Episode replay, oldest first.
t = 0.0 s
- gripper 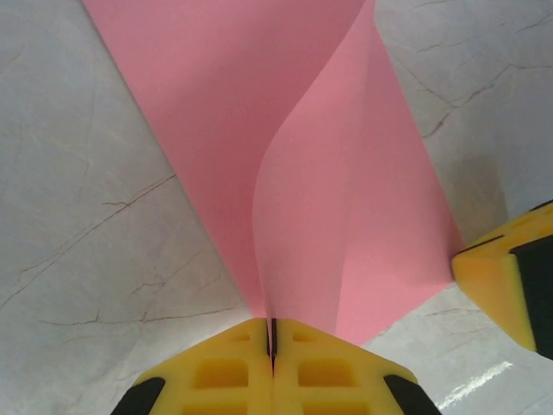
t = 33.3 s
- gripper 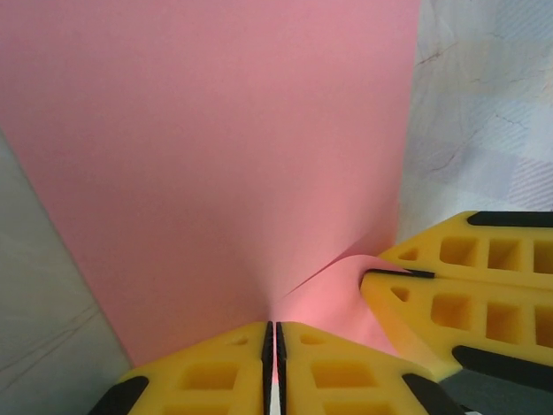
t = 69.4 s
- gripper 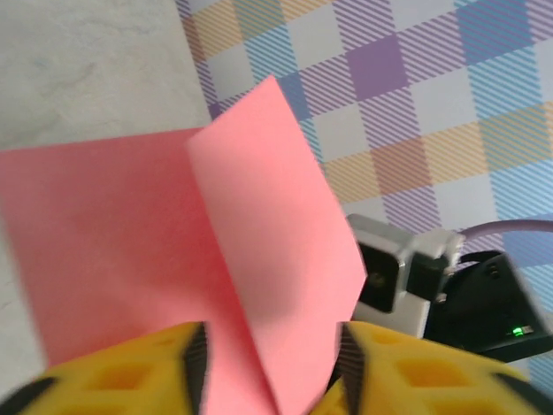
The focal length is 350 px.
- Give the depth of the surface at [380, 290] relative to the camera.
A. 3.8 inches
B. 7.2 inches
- B
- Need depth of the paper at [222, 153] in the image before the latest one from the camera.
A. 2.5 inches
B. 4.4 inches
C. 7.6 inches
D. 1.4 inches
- A
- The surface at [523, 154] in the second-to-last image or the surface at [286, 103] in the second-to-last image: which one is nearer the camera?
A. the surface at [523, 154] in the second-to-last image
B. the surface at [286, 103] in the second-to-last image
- B
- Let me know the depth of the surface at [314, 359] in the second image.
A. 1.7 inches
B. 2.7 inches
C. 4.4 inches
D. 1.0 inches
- B
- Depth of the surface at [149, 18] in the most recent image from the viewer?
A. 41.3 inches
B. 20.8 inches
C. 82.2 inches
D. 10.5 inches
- B
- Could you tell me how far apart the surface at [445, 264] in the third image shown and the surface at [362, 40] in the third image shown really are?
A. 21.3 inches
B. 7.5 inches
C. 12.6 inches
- A
